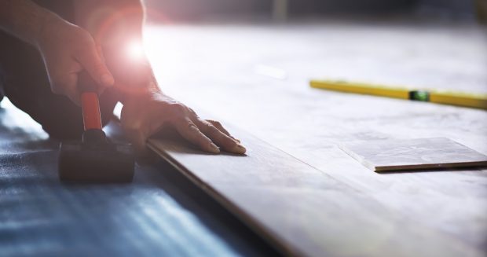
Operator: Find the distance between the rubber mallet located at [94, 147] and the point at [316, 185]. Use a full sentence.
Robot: The rubber mallet located at [94, 147] and the point at [316, 185] sit about 0.34 m from each other.
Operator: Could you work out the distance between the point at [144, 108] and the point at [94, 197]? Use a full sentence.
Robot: From the point at [144, 108] to the point at [94, 197] it is 0.23 m.
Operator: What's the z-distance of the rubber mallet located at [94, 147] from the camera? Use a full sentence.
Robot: The distance from the camera to the rubber mallet located at [94, 147] is 1.62 m.
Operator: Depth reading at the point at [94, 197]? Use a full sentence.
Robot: Measured from the camera, the point at [94, 197] is 1.57 m away.
